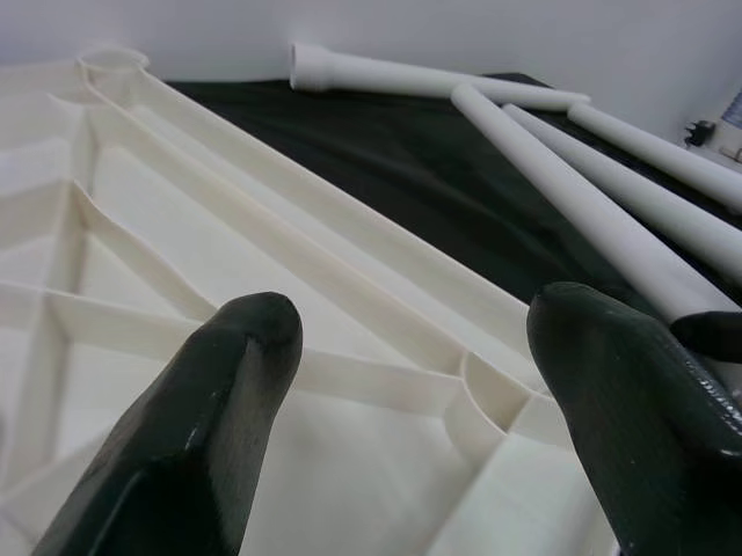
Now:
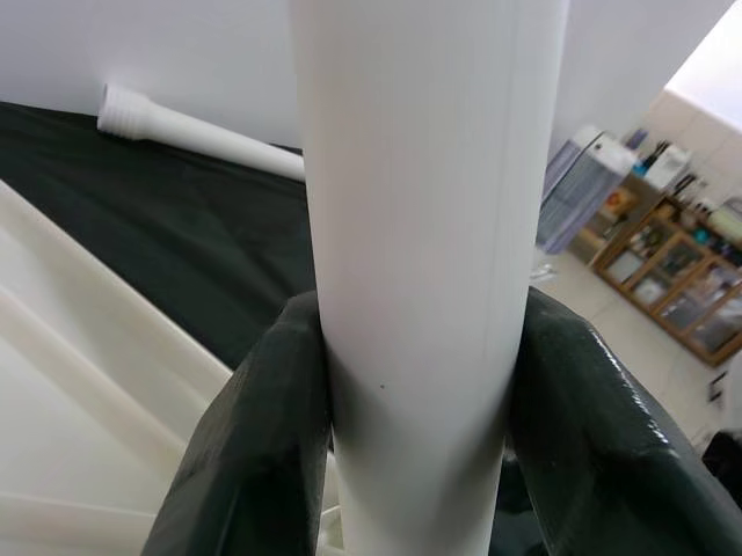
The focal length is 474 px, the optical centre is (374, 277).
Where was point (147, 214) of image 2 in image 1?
[343, 148]
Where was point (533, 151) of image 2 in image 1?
moved
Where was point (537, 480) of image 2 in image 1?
on the gripper
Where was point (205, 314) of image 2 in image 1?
[407, 223]
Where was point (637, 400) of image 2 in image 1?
on the gripper
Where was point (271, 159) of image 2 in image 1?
[448, 84]
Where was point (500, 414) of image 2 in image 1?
on the gripper
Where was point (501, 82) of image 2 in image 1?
out of view
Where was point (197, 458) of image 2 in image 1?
on the gripper
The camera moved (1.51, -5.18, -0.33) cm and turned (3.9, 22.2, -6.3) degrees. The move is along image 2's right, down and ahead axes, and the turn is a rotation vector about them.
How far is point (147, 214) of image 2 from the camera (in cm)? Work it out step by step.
In image 1: (343, 148)
Lens distortion: small
With the camera's turn undone = (343, 148) rotated by (-3.9, -22.2, 6.3) degrees = (161, 158)
Parallax in y = 158 − 214 = -56 px
Pixels from centre = 158 − 277 = -119 px
Depth = (focal length × move down − pixels from centre × move ahead) ÷ parallax = (474 × (-5.18) − (-119) × (-0.33)) ÷ (-56) = (-2455.32 − 39.27) ÷ (-56) = -2494.59 ÷ (-56) = 44.5 cm
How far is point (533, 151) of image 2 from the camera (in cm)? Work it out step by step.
In image 1: it moved, so can't triangulate
Depth by eye ≈ 6.4 cm
